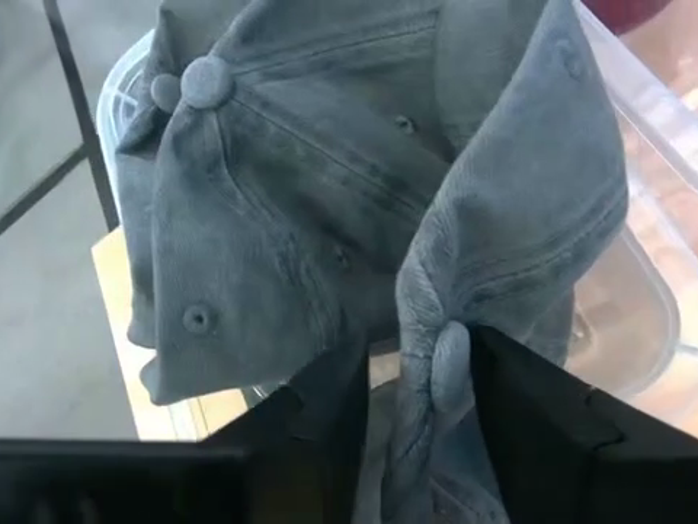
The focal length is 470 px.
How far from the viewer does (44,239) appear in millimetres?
1709

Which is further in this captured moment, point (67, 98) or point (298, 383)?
point (67, 98)

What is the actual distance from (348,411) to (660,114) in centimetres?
14.0

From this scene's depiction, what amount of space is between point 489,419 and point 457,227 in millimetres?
39

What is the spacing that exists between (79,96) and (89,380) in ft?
3.52

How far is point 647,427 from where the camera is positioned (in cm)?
6.0

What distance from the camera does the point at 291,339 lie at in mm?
134

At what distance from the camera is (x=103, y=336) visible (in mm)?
1498

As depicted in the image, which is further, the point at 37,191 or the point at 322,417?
the point at 37,191

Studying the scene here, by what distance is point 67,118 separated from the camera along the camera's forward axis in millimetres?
1811

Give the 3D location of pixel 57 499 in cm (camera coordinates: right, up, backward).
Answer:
(-2.2, -1.8, -3.6)

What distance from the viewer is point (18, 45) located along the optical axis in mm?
2054

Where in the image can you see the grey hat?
(374,189)

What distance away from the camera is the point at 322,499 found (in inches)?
2.81

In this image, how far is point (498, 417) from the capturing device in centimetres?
8.5

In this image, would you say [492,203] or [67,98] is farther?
[67,98]

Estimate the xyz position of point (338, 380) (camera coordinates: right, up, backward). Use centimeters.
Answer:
(-0.2, -2.0, -8.1)

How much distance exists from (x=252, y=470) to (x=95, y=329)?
1.69 metres
